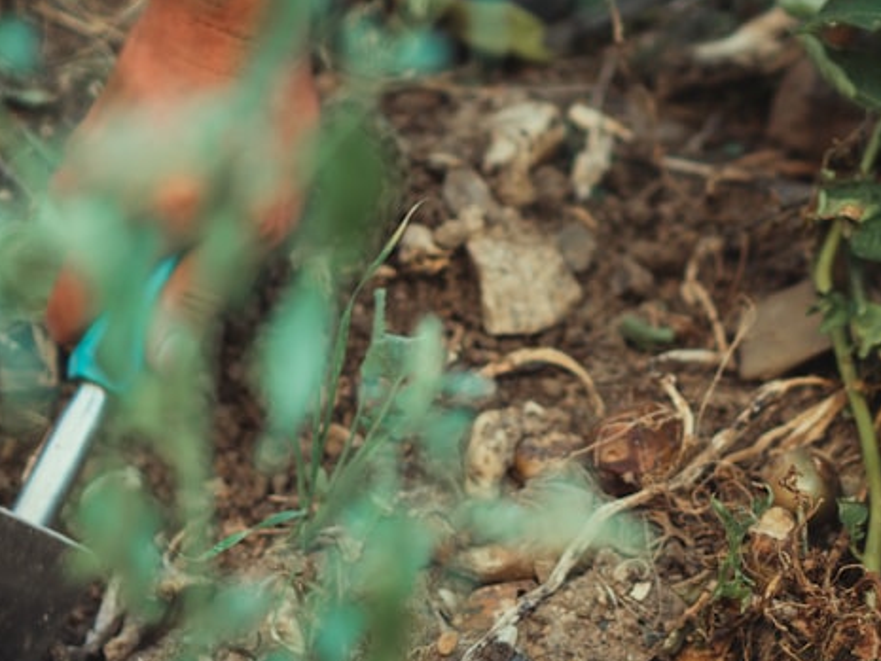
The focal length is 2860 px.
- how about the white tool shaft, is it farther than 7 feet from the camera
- no
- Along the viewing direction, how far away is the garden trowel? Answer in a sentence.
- The garden trowel sits about 4.1 feet away.
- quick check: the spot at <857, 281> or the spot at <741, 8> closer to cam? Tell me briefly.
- Should be the spot at <857, 281>.
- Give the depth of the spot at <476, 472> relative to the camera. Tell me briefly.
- Around 4.2 feet.
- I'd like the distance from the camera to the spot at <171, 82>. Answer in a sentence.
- That's 4.3 feet.
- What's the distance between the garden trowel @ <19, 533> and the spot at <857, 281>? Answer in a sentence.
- I'd say 1.3 feet.
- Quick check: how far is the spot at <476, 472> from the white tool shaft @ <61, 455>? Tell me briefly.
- About 0.6 feet, straight-line.
